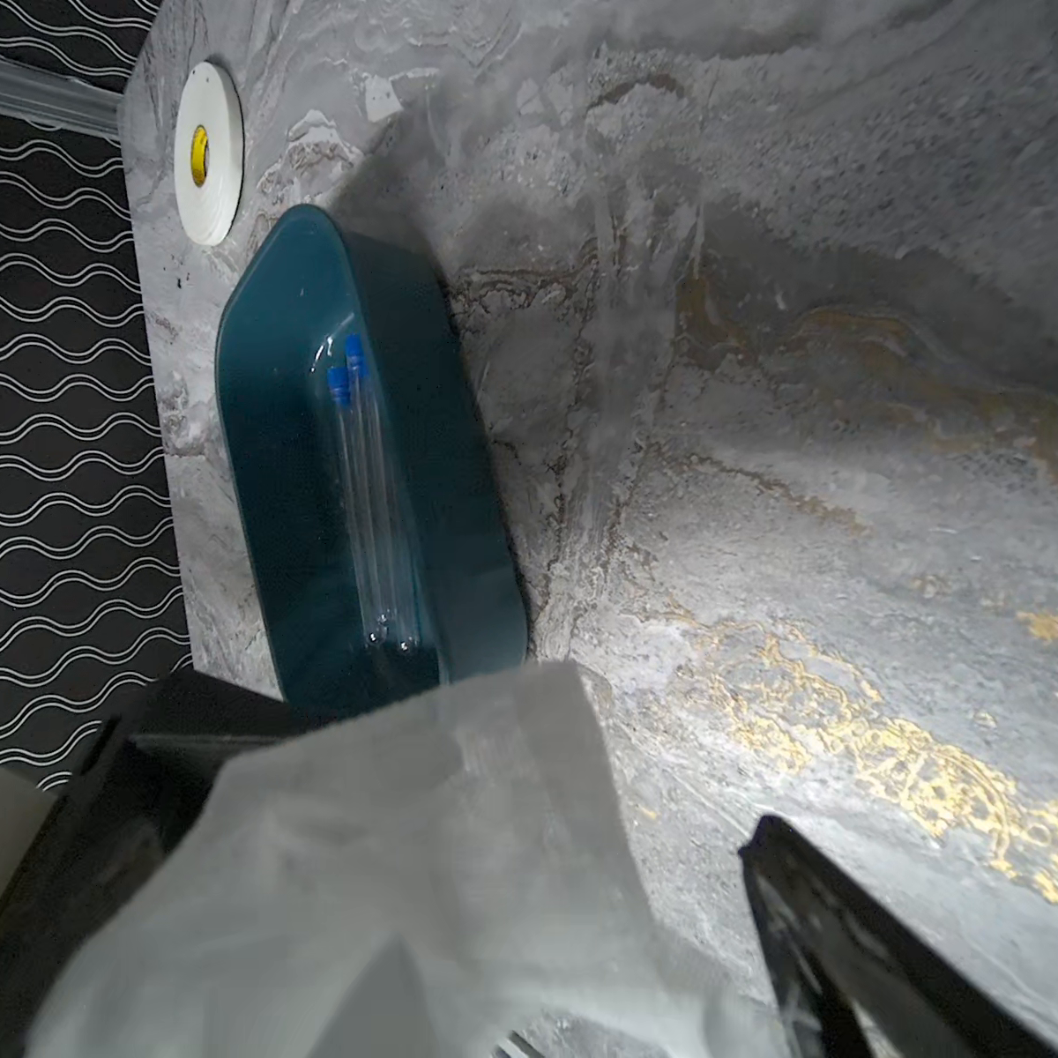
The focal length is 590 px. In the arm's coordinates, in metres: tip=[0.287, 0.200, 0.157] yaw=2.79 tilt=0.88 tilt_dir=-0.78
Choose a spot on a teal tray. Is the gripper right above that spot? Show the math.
Teal tray: pixel (242, 383)
Going straight down, the gripper lands at: (796, 641)
Gap right in the picture ≈ -0.303 m
Gap up in the picture ≈ 0.089 m
Picture right, in the arm's axes = (cos(yaw), sin(yaw)) = (cos(2.79), sin(2.79)) = (-0.939, 0.344)
Picture up, in the arm's axes = (-sin(yaw), cos(yaw)) = (-0.344, -0.939)
Move = gap right * picture right + gap up * picture up = -0.303 * (-0.939, 0.344) + 0.089 * (-0.344, -0.939) = (0.254, -0.188) m
Target = tip + move = (0.287, 0.200) + (0.254, -0.188) = (0.541, 0.012) m
Distance to move = sqrt(0.254^2 + (-0.188)^2) = 0.316 m
Lined up (within 0.02 m)? 0.316 >= 0.02, so no
